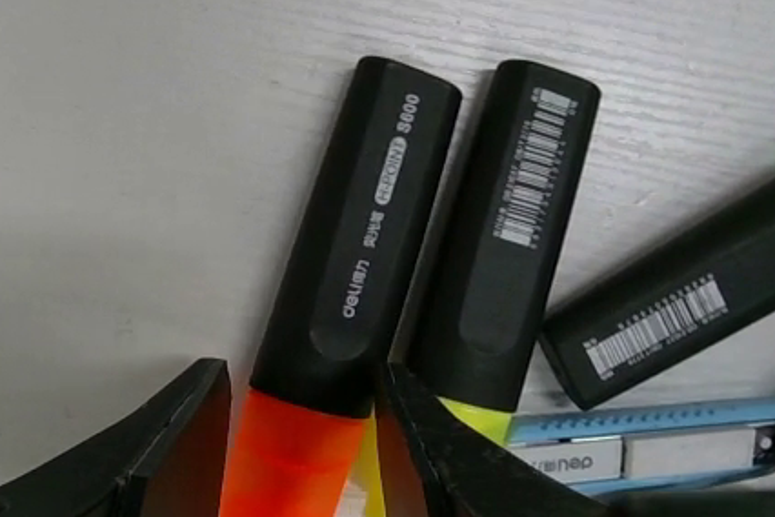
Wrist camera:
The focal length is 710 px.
If the orange highlighter seen at [350, 270] and the yellow highlighter seen at [513, 252] swapped places, would the orange highlighter seen at [350, 270] end up farther left in the picture?
No
Would pushing the orange highlighter seen at [350, 270] to the left, as seen from the camera, move it toward the yellow highlighter seen at [513, 252]?
No
